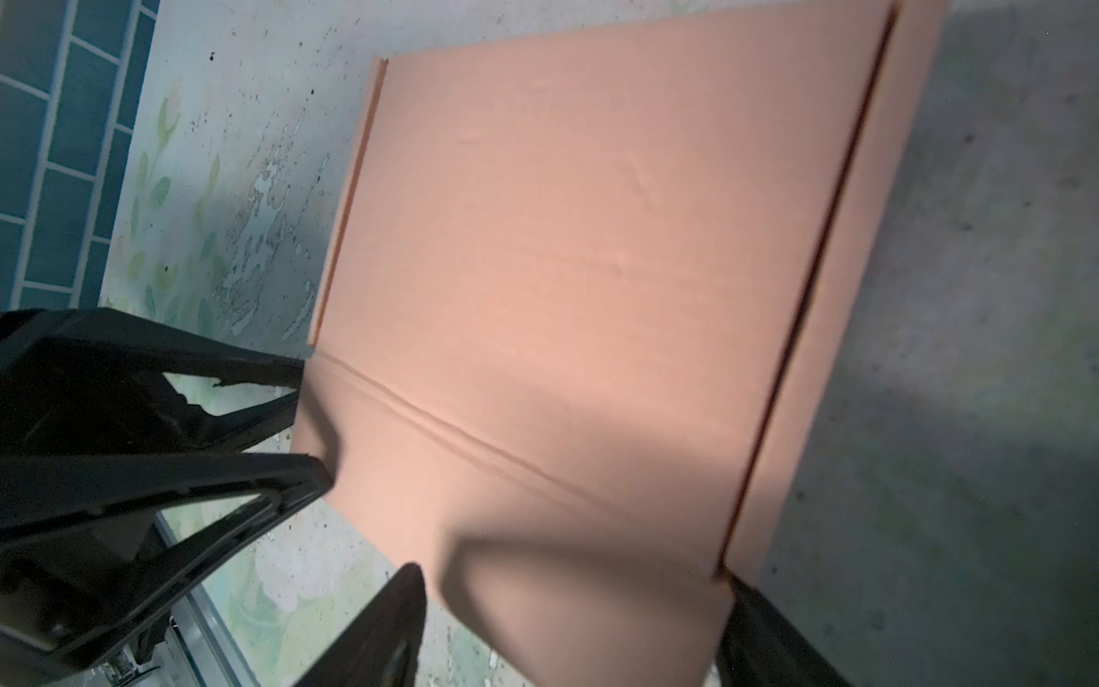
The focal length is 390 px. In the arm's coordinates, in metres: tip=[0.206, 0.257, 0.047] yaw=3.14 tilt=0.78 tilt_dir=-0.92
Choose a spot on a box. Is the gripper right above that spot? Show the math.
Box: at (612, 204)
Spot straight below the gripper: (554, 581)
Error right in the image ≈ 0.021 m
Error up in the image ≈ 0.081 m
Image right, in the arm's axes = (cos(yaw), sin(yaw)) = (cos(3.14), sin(3.14)) = (-1.000, 0.002)
Image up, in the arm's axes = (-sin(yaw), cos(yaw)) = (-0.002, -1.000)
Move = error right * image right + error up * image up = 0.021 * (-1.000, 0.002) + 0.081 * (-0.002, -1.000) = (-0.021, -0.081) m
Target = tip + move = (0.206, 0.257) + (-0.021, -0.081) = (0.185, 0.176) m
Length of the move = sqrt((-0.021)^2 + (-0.081)^2) = 0.084 m
Lined up (within 0.02 m)? 0.084 >= 0.02, so no
